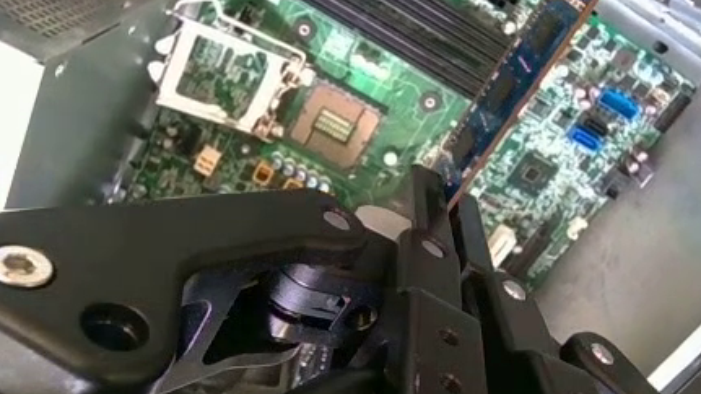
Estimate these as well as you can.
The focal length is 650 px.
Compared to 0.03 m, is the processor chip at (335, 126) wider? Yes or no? yes
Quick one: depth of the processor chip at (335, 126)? 352 mm
